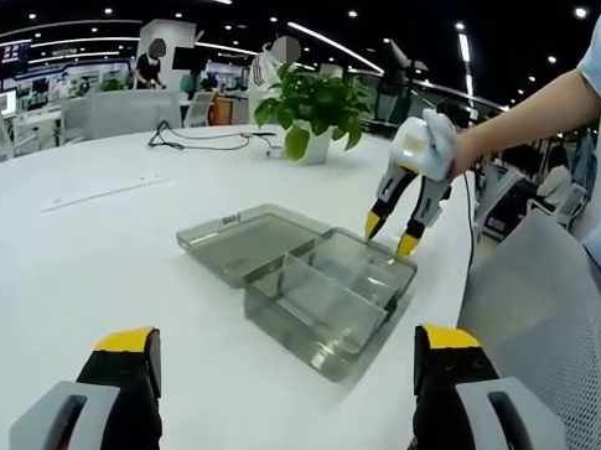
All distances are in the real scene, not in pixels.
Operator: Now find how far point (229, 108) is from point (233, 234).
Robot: About 427.6 cm
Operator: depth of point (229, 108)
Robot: About 395.5 cm
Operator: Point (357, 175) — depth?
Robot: About 75.9 cm
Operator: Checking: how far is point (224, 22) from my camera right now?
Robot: About 407.4 cm
